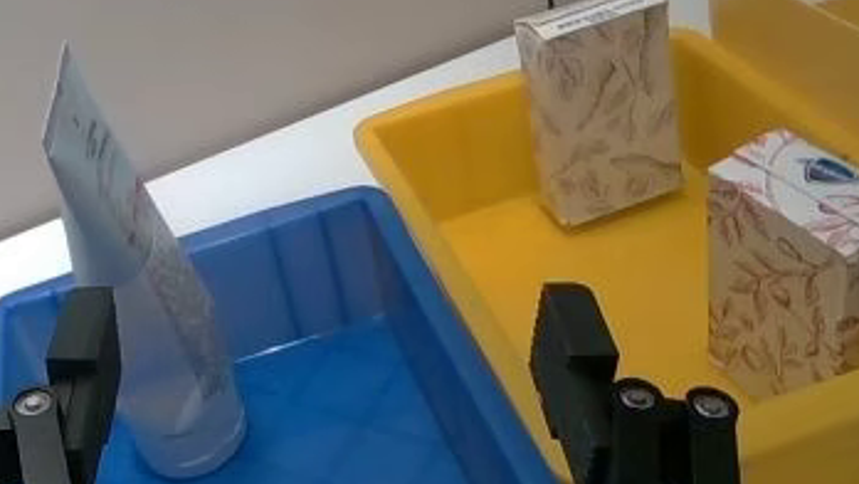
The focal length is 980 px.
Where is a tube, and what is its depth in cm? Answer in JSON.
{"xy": [139, 304], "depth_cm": 29.3}
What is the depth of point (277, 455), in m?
0.35
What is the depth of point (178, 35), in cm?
50.3
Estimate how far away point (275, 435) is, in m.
0.36
